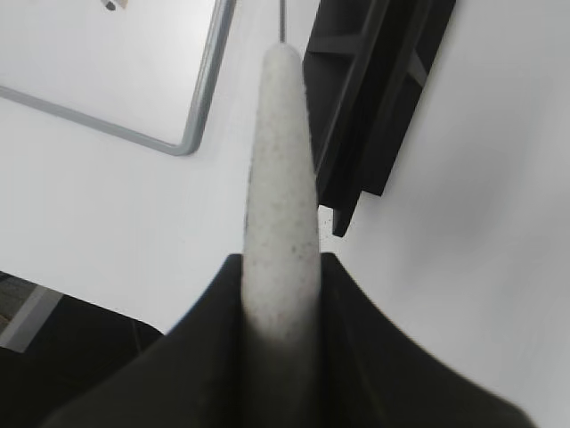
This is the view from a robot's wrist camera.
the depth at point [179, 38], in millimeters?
287 mm

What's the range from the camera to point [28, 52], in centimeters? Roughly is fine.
30 cm

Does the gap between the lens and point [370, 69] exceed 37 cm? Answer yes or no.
no

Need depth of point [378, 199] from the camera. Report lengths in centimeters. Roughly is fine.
31 cm

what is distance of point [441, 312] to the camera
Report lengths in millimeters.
324 mm

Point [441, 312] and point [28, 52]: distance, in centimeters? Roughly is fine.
35 cm

